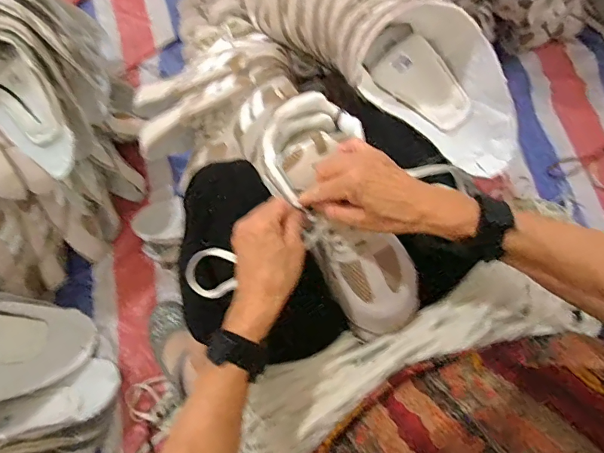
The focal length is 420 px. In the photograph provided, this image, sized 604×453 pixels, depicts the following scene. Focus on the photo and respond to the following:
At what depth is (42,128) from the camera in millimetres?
643

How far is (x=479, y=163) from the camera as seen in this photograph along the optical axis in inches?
22.69

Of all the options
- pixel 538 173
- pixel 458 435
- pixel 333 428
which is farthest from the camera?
pixel 538 173

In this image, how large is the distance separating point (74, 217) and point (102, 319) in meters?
0.188

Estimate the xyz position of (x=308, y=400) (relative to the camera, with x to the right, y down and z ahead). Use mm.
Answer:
(5, 161, 407)

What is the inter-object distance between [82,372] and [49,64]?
19.78 inches

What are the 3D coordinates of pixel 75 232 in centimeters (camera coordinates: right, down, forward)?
(-39.4, 0.9, 69.9)

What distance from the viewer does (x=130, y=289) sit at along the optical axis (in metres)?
0.759

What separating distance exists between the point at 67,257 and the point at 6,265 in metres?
0.092

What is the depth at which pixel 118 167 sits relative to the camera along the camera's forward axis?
2.403 ft

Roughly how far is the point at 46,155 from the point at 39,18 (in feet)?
0.718

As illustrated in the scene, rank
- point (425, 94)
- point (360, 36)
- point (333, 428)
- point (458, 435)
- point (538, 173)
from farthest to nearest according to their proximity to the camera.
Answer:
point (538, 173), point (425, 94), point (360, 36), point (333, 428), point (458, 435)

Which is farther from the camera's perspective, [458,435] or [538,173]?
[538,173]

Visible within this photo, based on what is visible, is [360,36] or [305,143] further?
[360,36]

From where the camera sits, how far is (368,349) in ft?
1.425

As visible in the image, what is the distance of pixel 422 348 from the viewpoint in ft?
1.388

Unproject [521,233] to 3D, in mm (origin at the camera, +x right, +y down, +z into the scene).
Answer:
(172, 4, 347)

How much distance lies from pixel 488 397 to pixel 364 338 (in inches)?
5.69

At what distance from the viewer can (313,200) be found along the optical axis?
39.7 centimetres

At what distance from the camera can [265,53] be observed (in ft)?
1.921

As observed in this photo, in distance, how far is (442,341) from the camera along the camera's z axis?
1.392ft

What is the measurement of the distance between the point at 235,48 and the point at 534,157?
0.623 m

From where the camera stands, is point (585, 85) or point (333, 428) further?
point (585, 85)
